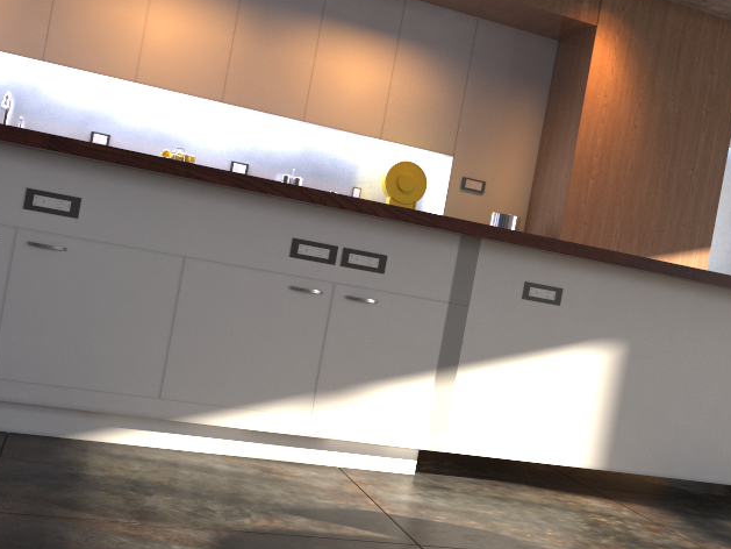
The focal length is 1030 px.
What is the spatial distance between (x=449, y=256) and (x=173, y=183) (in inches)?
39.3

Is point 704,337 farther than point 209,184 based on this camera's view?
Yes

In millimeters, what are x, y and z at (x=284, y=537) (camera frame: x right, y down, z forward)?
(-208, 683, 2696)

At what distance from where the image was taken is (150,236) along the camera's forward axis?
3512mm

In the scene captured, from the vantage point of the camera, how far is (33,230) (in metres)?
3.43

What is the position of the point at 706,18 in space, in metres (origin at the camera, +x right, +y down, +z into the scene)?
(2.15, -1.63, 6.35)

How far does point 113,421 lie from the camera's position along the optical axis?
3.57 meters

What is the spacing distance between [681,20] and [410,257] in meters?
3.50

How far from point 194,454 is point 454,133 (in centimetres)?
352

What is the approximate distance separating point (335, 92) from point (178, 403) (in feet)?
10.5

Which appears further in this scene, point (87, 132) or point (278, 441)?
point (87, 132)

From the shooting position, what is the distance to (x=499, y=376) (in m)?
3.85

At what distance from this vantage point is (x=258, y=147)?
649 cm

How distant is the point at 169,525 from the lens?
2.66 meters

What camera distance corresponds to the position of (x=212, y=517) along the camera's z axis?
9.19ft

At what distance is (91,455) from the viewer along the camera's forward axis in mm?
3329

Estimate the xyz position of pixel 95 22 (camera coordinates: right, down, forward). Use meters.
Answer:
(-1.49, -1.40, 6.00)

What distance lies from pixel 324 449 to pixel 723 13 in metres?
4.16

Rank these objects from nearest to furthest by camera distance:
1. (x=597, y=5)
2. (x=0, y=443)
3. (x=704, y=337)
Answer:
(x=0, y=443)
(x=704, y=337)
(x=597, y=5)

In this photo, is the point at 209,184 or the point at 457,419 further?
the point at 457,419

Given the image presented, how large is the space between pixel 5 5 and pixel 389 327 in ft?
11.1

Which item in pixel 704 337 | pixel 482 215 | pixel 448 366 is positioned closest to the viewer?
pixel 448 366

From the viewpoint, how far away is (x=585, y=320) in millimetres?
3932
